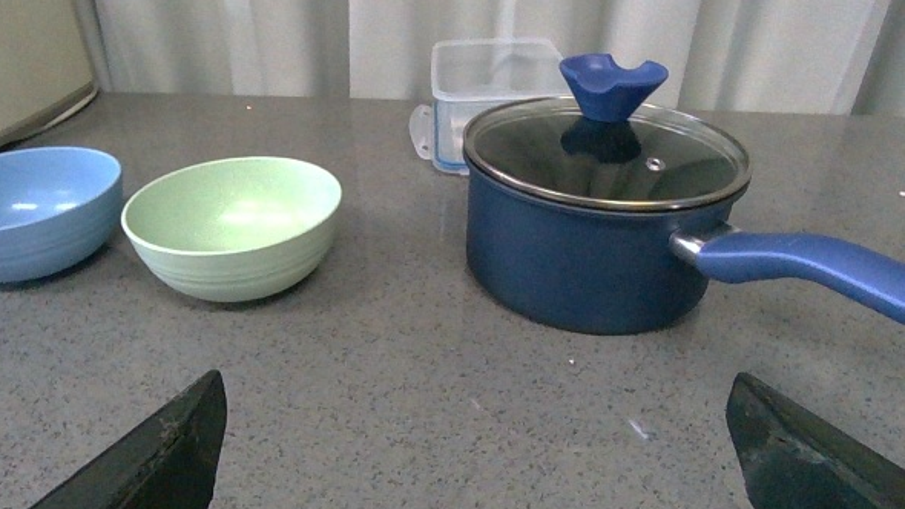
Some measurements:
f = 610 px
Please say whether the green bowl @ 224,229 lies to the right of the robot's hand.
[1] No
[2] Yes
Answer: 1
Looking at this photo, what's the depth of the green bowl @ 224,229?
[1] 43 cm
[2] 23 cm
Answer: 1
